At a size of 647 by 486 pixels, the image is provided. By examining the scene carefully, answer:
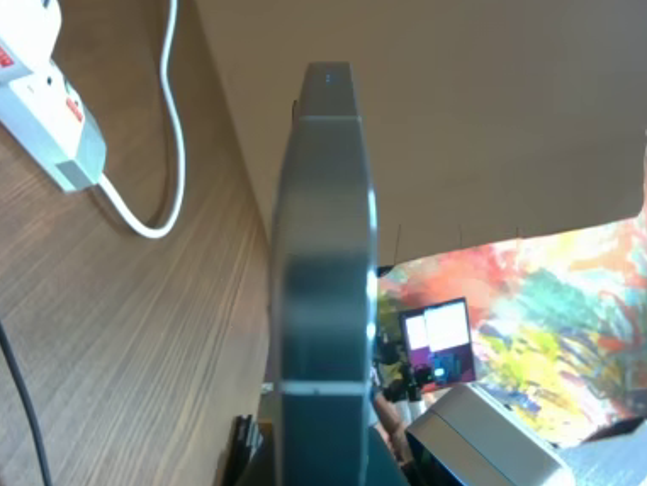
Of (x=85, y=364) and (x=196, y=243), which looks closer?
(x=85, y=364)

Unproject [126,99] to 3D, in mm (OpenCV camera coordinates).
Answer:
(-187, -136, 527)

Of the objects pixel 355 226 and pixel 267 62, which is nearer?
pixel 355 226

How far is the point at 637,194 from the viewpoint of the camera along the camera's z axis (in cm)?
93.8

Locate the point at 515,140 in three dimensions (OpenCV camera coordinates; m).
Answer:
(0.307, -0.164, 0.882)

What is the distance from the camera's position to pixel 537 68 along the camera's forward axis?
0.83m

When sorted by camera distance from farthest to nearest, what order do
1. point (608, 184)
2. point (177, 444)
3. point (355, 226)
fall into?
point (608, 184)
point (177, 444)
point (355, 226)

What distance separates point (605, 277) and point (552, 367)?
0.50 m

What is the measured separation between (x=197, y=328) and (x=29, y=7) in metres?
0.37

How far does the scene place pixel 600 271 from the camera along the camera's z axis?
8.289 feet

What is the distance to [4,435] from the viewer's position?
11.74 inches

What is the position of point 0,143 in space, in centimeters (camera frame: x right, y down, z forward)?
(-20.0, -6.1, 34.2)

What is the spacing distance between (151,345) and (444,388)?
219.8 cm

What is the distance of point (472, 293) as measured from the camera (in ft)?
8.15

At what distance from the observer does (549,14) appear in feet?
2.60

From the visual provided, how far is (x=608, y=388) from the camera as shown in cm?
270.1

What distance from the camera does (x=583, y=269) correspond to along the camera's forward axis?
251.2 cm

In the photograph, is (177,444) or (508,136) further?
(508,136)

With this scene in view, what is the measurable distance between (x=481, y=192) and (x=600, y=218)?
0.23m

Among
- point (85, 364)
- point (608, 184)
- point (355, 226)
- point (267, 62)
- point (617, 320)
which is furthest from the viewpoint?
point (617, 320)

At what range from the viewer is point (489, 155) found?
89.5 cm

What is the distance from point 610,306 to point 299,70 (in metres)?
2.29

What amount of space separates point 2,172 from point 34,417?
0.491 ft
